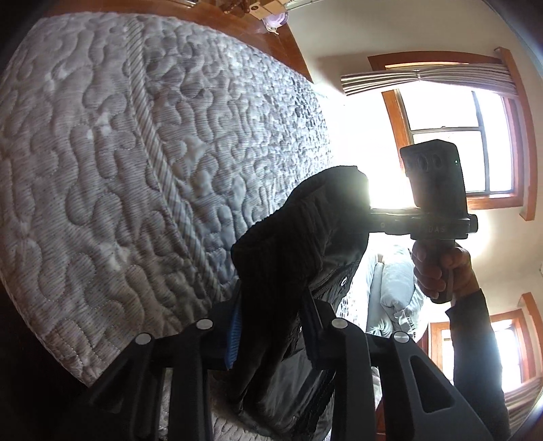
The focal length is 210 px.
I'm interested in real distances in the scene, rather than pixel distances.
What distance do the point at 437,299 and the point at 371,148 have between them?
192.5 centimetres

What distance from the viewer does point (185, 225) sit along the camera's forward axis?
15.3cm

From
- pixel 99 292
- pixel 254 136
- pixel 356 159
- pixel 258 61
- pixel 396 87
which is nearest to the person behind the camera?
pixel 99 292

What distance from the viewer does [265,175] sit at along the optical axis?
24.6cm

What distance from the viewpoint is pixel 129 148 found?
113 millimetres

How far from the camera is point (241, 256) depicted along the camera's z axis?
0.365ft

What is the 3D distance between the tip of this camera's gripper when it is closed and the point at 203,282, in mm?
67

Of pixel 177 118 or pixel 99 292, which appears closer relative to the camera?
pixel 99 292

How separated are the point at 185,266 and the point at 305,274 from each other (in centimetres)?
9.8

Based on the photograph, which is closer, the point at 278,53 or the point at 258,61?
the point at 258,61

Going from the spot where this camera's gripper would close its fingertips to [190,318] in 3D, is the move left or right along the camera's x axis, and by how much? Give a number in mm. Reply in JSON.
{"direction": "left", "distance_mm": 66}

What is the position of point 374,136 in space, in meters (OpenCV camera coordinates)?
(0.992, -0.903, 1.673)

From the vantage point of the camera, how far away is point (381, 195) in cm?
189.3

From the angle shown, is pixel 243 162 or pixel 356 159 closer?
pixel 243 162

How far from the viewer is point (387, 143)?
1650 mm

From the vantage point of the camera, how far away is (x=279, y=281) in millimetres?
107

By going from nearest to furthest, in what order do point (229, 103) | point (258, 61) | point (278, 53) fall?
1. point (229, 103)
2. point (258, 61)
3. point (278, 53)

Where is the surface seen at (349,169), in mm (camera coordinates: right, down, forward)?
(66, -52, 164)

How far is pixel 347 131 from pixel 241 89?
95.3 cm

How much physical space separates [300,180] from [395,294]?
114.2 cm

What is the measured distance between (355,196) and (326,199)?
45 millimetres

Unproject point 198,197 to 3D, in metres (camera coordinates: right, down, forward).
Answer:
(-0.060, -0.027, 0.163)

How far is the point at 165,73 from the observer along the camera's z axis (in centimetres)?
12.5

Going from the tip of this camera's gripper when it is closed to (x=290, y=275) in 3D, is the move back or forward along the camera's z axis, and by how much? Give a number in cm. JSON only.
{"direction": "back", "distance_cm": 2.7}

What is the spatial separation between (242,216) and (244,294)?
0.109 meters

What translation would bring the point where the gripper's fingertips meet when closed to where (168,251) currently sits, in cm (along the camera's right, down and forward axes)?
(-7.6, -1.9, 1.0)

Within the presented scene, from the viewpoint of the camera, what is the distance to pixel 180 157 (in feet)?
0.488
